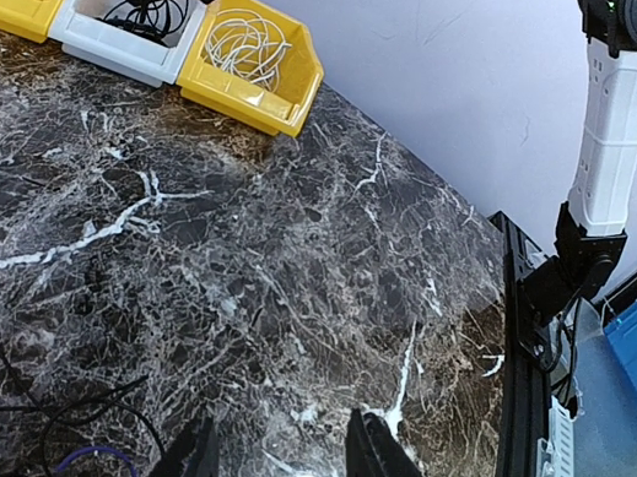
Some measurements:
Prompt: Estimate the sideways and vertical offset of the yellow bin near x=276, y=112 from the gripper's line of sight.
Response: Left by 0.002 metres, then up by 0.018 metres

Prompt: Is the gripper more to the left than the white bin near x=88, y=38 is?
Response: No

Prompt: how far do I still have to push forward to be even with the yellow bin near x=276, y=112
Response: 0.310 metres

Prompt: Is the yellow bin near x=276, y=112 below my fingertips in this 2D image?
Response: No

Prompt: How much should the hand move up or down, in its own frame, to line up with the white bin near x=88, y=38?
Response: Up by 0.094 metres

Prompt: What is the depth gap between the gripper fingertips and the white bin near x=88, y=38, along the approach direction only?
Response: 0.275 metres

